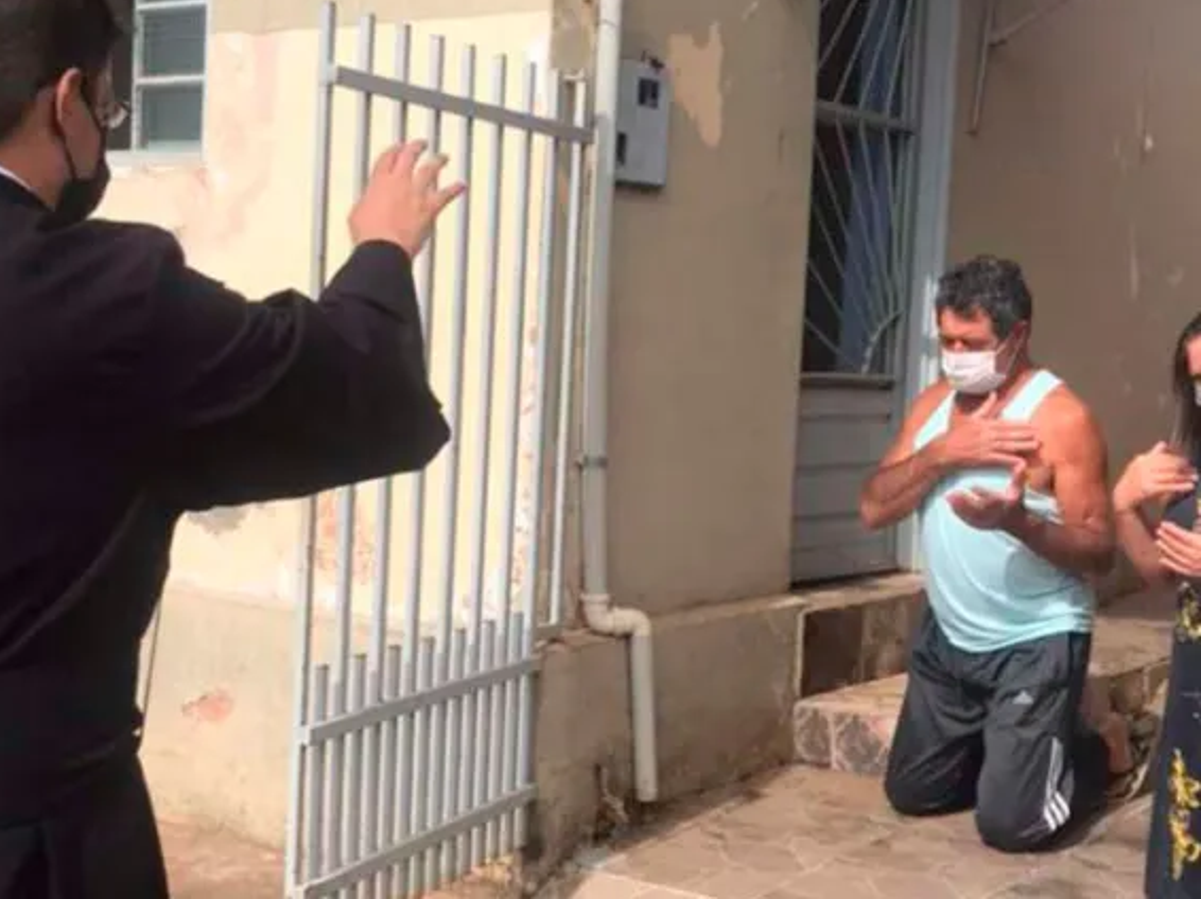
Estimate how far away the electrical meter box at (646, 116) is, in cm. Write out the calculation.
Edges: (645, 59), (639, 189)
True size ≈ 34.1 cm
Apparent size = √((645 - 639)² + (189 - 59)²) = 130 px
Focal length ≈ 1790 px
Depth = focal length × true size / apparent size = 1790 × 34.1 / 130 = 469.5 cm
